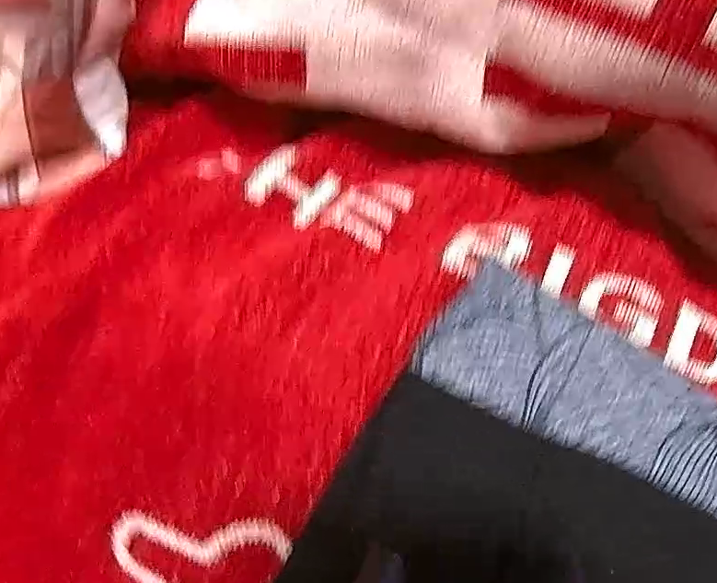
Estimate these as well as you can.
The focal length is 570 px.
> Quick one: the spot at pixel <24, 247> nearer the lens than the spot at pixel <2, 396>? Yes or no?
no
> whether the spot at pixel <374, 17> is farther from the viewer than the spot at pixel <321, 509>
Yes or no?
yes
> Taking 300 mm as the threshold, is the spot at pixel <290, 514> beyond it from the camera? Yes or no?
no
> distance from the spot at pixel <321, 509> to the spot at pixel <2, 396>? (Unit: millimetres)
~126 mm
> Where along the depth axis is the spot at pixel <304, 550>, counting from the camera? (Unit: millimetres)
~141 mm
